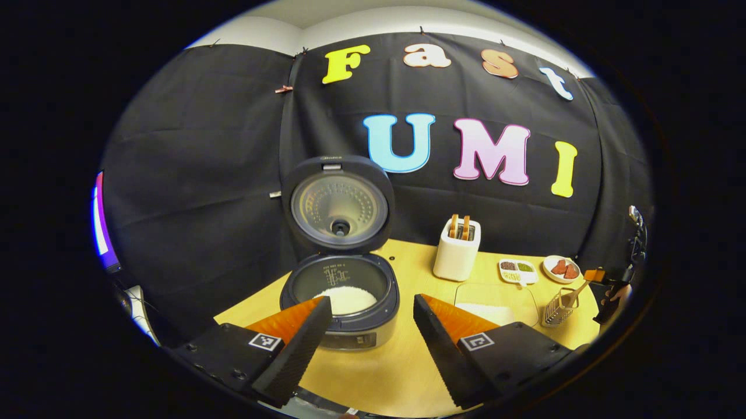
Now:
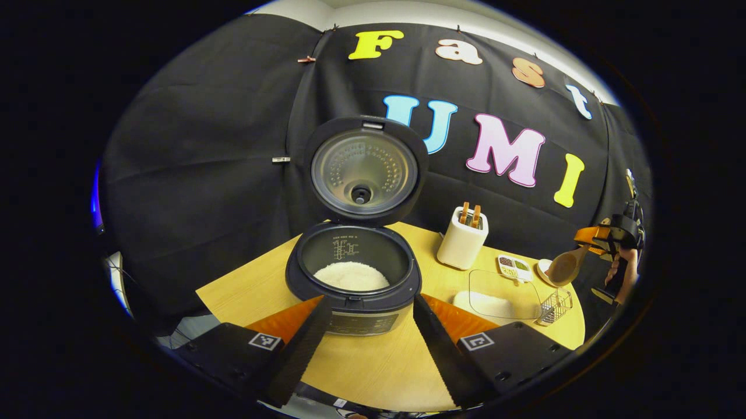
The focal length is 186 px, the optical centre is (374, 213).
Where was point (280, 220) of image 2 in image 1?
[287, 251]
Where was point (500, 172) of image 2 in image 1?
[489, 175]
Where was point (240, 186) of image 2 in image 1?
[244, 222]
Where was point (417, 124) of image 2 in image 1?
[398, 142]
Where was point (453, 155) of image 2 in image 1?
[439, 167]
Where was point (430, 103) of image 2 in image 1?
[408, 118]
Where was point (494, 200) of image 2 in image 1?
[489, 204]
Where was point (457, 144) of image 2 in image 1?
[441, 154]
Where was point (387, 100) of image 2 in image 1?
[366, 122]
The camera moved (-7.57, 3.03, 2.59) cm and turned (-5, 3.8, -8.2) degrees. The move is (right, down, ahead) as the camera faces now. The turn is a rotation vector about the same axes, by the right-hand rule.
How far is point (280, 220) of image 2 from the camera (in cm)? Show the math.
Same point in image 1: (287, 251)
Lens distortion: too large to triangulate
Estimated depth ~ 100.7 cm
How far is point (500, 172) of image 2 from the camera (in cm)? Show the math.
Same point in image 1: (489, 175)
Lens distortion: too large to triangulate
Estimated depth ~ 64.4 cm
